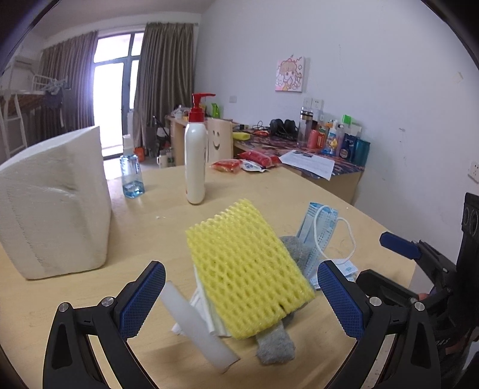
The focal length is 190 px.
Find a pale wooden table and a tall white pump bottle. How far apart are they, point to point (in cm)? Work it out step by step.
Pale wooden table: at (299, 191), depth ≈ 43.1 cm
Tall white pump bottle: at (195, 155), depth ≈ 29.1 cm
Difference across the image ≈ 22.2 cm
Depth difference = 43.1 - 29.1 = 14.0 cm
Distance = sqrt(difference across the image^2 + depth difference^2) = sqrt(22.2^2 + 14.0^2) = 26.2 cm
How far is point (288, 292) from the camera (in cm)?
11.2
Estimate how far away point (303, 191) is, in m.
0.437
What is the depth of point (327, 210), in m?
0.177
